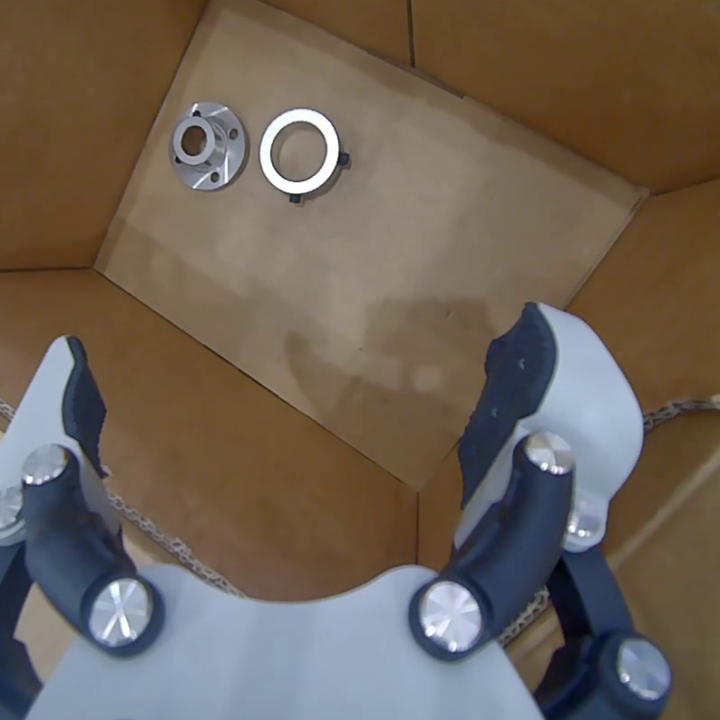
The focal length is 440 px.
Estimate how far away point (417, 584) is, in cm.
6.1
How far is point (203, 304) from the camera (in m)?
0.308
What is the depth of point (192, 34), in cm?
28.5
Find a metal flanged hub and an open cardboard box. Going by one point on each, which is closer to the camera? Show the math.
Metal flanged hub: pixel (207, 146), depth ≈ 27.2 cm
Open cardboard box: pixel (509, 18), depth ≈ 15.6 cm
Compare the depths: 15.6 < 27.2
Answer: open cardboard box
